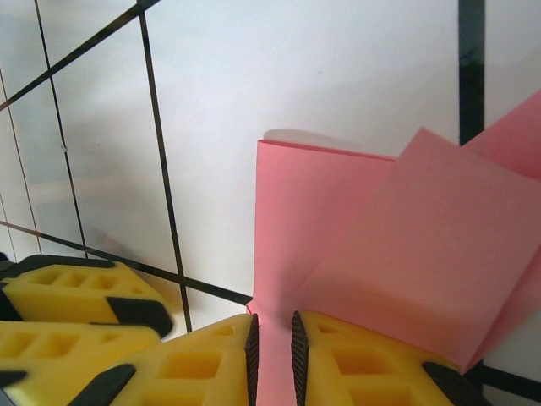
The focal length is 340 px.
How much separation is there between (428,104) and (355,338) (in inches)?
1.98

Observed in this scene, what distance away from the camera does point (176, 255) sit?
13.1 centimetres

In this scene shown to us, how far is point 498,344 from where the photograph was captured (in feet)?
0.203

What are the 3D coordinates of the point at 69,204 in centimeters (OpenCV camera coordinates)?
(-12.1, -0.1, 20.0)

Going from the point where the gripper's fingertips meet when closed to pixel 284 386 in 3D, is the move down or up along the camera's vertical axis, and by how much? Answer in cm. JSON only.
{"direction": "down", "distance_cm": 2.0}

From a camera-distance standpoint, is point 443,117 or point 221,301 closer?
point 443,117

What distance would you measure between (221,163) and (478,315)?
75 millimetres

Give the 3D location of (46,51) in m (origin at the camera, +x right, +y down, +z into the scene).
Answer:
(-0.121, -0.084, 0.179)

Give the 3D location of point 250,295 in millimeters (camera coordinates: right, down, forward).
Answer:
(-6, 28, 106)

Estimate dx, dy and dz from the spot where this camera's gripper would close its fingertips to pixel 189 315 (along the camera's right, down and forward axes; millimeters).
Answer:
(-34, 9, 40)

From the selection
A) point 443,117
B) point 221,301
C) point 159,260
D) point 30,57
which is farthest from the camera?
point 30,57

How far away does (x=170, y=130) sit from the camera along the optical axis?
117 mm

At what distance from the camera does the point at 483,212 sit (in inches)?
2.29

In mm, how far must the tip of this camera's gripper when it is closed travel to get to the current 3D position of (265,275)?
16

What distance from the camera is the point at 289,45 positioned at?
79 mm

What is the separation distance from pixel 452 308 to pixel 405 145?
33mm

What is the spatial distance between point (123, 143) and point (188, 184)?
45 millimetres

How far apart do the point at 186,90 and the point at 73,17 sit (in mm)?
89

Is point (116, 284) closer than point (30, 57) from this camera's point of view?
Yes

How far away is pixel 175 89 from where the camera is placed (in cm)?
11.1

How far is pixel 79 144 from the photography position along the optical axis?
0.172m

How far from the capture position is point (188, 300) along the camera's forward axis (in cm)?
13.2

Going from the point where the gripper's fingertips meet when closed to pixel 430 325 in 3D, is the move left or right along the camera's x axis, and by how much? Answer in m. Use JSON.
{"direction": "right", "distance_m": 0.031}

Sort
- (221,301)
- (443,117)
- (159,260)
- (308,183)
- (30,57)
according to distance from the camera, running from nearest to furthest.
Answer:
(443,117) → (308,183) → (221,301) → (159,260) → (30,57)

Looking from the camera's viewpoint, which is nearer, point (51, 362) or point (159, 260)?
point (51, 362)

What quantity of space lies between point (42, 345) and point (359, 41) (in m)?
0.120

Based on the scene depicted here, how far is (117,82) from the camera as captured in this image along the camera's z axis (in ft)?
0.441
